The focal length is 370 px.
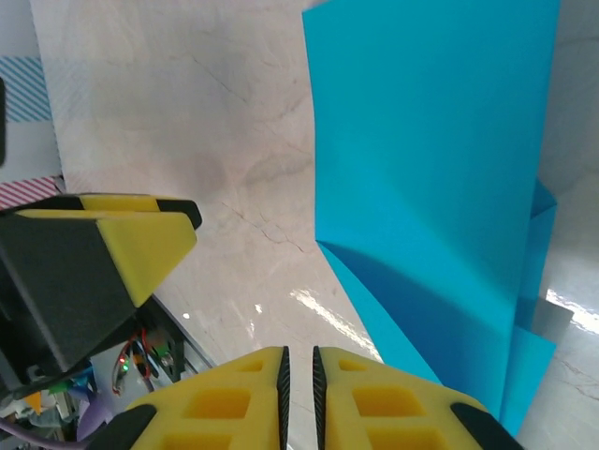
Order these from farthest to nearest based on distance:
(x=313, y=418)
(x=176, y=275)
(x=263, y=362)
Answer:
(x=176, y=275), (x=313, y=418), (x=263, y=362)

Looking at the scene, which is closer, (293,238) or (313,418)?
(293,238)

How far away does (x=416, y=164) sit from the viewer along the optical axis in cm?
12.8

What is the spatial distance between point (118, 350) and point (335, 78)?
526 mm

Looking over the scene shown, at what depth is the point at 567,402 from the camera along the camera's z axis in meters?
0.117

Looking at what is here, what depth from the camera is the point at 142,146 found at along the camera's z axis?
0.998 feet

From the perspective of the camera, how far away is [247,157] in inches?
8.07

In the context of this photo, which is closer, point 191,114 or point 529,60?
point 529,60

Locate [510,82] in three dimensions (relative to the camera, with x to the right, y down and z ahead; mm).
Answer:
(60, -40, 101)

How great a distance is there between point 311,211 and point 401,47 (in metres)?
0.083

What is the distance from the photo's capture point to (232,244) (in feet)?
0.788

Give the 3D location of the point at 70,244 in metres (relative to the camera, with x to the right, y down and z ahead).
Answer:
(-0.078, 0.006, 0.127)

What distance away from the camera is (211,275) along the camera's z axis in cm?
27.4

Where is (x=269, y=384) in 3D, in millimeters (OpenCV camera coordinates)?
(-5, 30, 69)

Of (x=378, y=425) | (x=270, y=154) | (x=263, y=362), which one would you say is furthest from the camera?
(x=270, y=154)

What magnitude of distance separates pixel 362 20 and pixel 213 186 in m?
0.141

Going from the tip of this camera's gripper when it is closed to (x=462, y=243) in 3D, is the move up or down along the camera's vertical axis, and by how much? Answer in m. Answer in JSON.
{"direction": "up", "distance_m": 0.030}

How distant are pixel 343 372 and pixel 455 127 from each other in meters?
0.083

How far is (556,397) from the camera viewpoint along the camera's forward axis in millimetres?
119

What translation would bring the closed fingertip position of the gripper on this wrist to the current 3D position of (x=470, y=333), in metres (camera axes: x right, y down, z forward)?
(0.059, 0.002, 0.033)

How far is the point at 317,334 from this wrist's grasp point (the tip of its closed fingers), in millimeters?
111

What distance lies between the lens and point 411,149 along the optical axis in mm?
128

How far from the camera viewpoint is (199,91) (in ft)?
0.730

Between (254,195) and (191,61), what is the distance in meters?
0.091

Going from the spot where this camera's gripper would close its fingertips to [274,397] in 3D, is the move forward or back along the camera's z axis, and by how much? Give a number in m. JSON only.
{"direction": "back", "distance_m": 0.026}

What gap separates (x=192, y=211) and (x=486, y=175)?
151 mm

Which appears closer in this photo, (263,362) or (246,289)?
(263,362)
